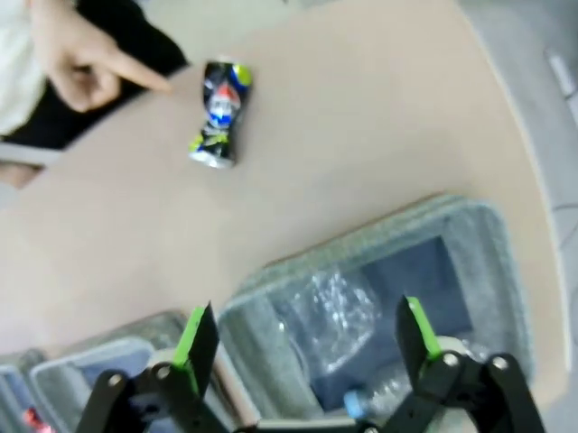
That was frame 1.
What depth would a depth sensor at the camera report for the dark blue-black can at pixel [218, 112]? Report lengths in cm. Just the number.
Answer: 32.6
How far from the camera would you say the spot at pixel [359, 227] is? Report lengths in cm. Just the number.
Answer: 35.0
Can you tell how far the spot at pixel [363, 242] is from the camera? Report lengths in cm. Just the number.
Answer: 27.9
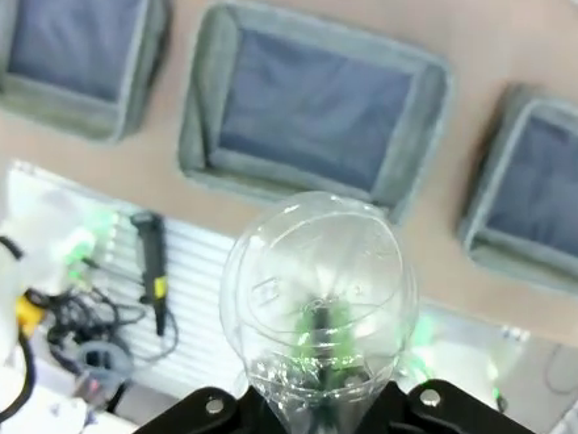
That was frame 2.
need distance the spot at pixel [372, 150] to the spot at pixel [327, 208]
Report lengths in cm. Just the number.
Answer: 48.4
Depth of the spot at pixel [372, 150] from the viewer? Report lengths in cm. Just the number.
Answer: 59.5
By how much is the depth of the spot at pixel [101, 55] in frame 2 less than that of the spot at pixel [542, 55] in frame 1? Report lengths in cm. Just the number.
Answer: 35.9
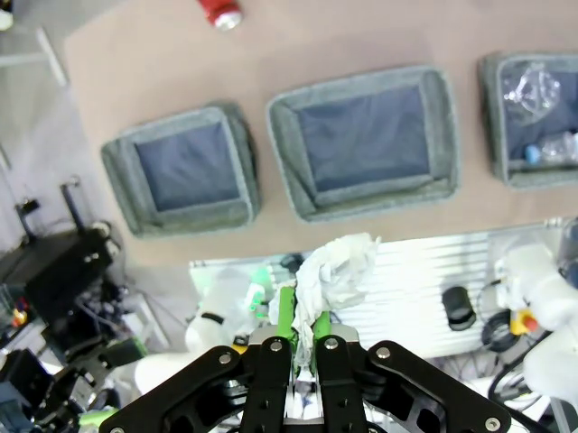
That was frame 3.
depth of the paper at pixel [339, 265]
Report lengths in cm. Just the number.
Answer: 12.9
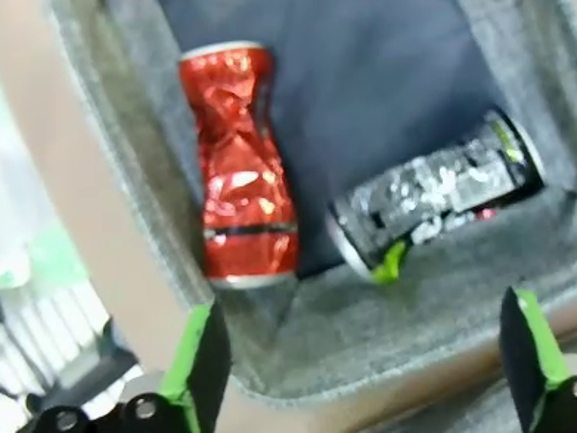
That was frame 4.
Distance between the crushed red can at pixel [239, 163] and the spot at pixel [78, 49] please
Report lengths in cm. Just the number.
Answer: 10.1
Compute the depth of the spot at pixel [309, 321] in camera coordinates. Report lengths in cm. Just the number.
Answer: 32.2
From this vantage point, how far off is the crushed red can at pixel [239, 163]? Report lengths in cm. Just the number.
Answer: 27.2
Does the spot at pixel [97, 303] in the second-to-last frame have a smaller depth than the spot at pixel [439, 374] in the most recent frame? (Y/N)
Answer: N.
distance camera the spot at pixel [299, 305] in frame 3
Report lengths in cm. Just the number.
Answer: 12.8
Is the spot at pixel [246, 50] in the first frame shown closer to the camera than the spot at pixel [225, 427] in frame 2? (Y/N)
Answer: N.
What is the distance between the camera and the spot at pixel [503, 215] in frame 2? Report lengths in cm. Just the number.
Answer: 59.9
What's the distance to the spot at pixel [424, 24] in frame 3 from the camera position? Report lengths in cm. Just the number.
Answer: 44.4
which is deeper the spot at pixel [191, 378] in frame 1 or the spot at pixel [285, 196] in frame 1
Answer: spot at pixel [285, 196] in frame 1
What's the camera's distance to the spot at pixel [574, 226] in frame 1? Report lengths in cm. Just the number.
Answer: 99.1
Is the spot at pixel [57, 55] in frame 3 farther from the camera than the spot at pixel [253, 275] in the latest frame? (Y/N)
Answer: Y.
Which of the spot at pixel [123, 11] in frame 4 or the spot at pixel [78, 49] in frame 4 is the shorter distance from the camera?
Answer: spot at pixel [78, 49] in frame 4
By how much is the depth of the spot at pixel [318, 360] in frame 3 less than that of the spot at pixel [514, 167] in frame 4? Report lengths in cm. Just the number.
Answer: 16.1
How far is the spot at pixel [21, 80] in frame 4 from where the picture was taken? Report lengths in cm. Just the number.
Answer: 33.7
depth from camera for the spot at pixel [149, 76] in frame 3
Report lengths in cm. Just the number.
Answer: 56.9
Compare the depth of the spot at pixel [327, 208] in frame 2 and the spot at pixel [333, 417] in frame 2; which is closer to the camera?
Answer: spot at pixel [333, 417] in frame 2
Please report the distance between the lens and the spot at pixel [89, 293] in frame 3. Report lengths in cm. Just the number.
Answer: 228.4
